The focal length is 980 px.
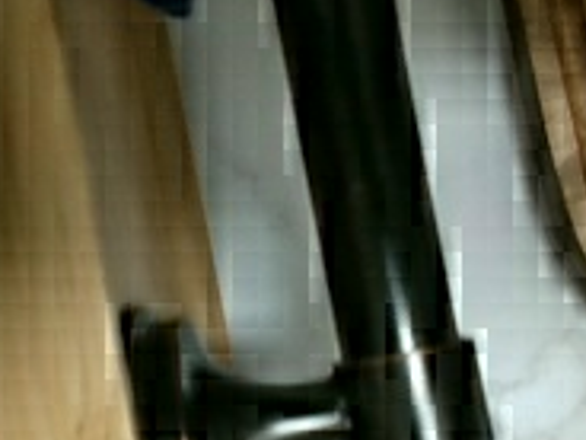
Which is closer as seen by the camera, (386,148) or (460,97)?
(386,148)

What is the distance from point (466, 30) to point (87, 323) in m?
0.163

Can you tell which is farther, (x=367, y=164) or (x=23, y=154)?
(x=367, y=164)

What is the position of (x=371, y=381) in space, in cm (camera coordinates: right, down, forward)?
(1.3, 2.8, 16.8)

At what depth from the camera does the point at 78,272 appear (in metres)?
0.132

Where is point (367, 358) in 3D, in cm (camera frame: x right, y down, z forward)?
(1.3, 2.4, 16.9)

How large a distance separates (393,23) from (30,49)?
69 mm

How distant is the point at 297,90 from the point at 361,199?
0.076ft

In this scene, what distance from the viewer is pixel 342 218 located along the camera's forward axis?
0.565ft

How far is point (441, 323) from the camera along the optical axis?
0.555 ft

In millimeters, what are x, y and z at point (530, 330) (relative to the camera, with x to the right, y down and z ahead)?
(61, 29, 258)

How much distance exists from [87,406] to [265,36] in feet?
0.509

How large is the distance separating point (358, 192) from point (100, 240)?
0.053 meters

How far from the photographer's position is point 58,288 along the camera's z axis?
5.18 inches

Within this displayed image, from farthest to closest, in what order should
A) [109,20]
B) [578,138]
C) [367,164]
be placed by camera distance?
[578,138] → [109,20] → [367,164]

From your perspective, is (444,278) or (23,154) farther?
(444,278)

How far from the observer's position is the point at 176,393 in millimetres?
158

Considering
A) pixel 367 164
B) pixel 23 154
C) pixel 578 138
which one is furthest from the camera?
pixel 578 138

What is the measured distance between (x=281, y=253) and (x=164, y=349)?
10.2 cm

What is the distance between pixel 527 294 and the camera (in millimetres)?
258

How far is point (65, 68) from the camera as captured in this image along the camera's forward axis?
0.135 metres

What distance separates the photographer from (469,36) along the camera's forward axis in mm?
263

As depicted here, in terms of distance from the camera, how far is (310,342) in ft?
0.848
